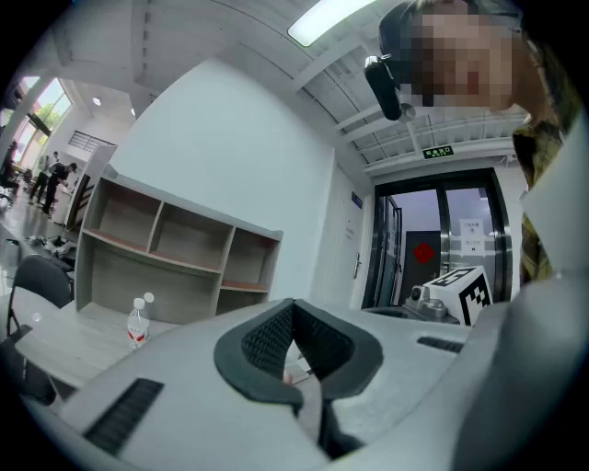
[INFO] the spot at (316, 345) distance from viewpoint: 8 centimeters
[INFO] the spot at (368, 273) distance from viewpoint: 181 centimeters
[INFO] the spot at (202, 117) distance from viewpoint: 55 centimeters
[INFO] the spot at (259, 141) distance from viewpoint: 79 centimeters
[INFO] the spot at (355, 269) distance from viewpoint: 160 centimeters
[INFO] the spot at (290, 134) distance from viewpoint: 94 centimeters
